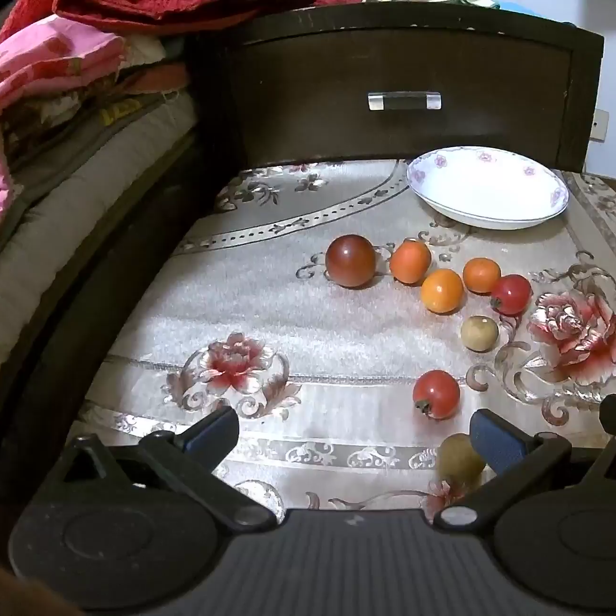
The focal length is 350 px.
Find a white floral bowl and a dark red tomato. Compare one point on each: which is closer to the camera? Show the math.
White floral bowl: at (478, 186), depth ≈ 36.8 cm
Dark red tomato: at (436, 392), depth ≈ 19.1 cm
Compare the depths: 19.1 < 36.8
Answer: dark red tomato
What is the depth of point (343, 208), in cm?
37.0
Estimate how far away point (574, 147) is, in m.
0.375
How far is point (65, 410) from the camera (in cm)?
19.9
